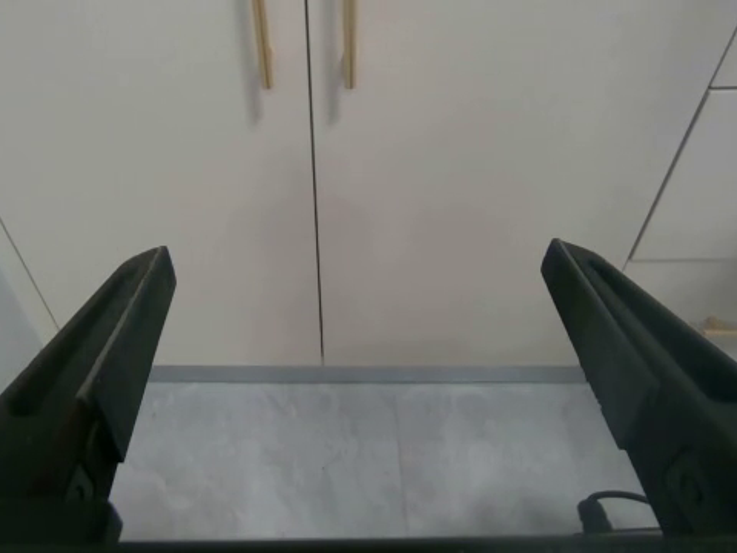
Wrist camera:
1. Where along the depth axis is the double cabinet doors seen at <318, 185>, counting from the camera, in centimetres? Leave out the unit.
57.3
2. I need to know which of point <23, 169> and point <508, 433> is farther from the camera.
point <508, 433>
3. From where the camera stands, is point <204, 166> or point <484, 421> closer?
point <204, 166>
